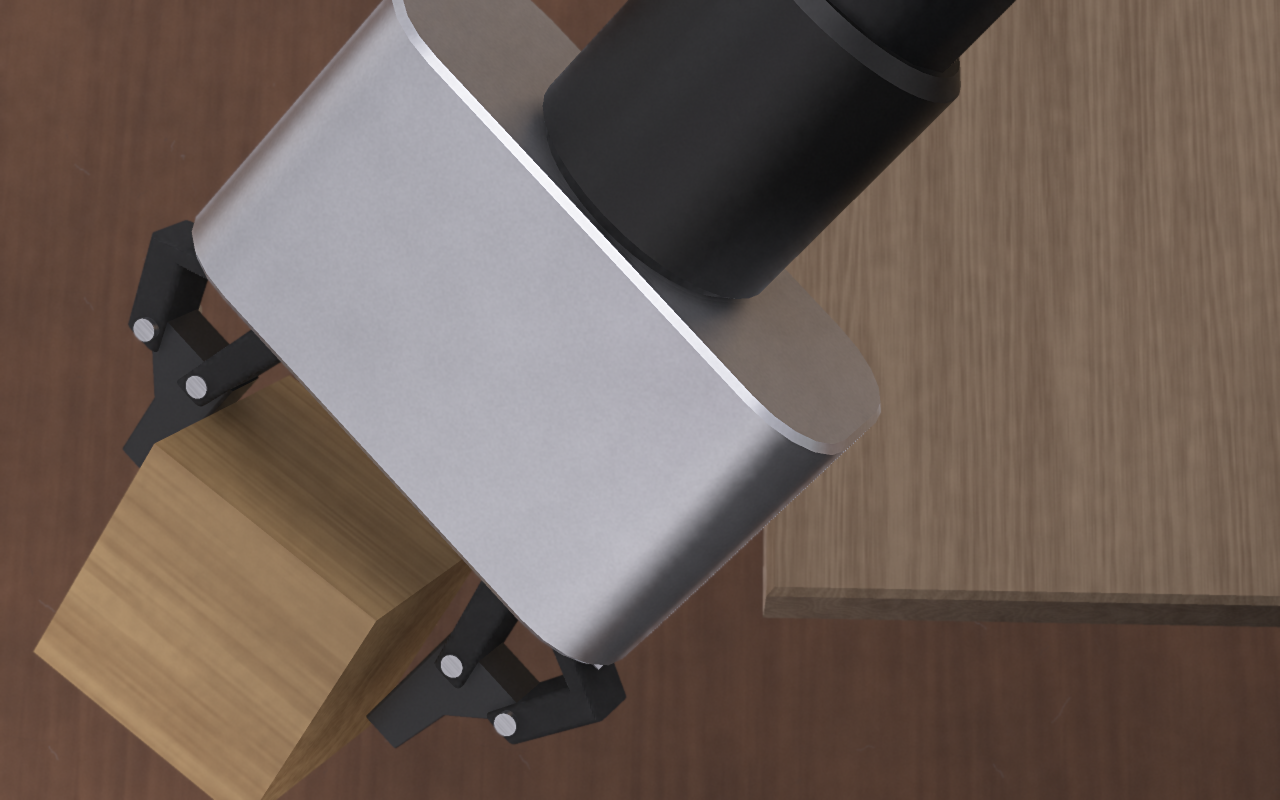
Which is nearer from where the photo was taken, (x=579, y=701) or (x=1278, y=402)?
(x=579, y=701)

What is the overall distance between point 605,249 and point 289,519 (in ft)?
0.295

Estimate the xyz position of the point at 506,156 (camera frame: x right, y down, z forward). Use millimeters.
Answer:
(-23, -42, 484)

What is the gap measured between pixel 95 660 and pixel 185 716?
2.1 cm

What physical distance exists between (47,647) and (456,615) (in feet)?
3.040

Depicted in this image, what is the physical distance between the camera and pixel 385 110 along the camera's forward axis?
19.28 inches

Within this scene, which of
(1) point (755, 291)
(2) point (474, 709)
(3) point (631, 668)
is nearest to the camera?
(1) point (755, 291)

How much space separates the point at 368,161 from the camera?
1.619ft

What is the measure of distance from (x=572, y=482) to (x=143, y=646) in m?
0.098

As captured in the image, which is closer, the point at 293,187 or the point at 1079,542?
the point at 293,187

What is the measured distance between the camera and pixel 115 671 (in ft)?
1.773

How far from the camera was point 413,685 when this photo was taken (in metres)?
0.542

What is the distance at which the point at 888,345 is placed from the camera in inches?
27.66

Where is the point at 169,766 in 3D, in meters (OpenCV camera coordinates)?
(-0.242, 0.189, 1.449)

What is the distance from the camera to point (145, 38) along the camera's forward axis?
1560 mm

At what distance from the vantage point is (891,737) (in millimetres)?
1449

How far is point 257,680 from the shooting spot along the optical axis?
0.529 m

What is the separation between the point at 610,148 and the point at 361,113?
0.046m

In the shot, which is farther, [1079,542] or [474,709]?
[1079,542]

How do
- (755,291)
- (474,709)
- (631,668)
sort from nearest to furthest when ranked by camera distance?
(755,291) < (474,709) < (631,668)

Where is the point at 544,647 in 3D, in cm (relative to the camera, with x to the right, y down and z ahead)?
(-5.0, 12.9, 146.4)

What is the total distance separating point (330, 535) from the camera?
0.532m
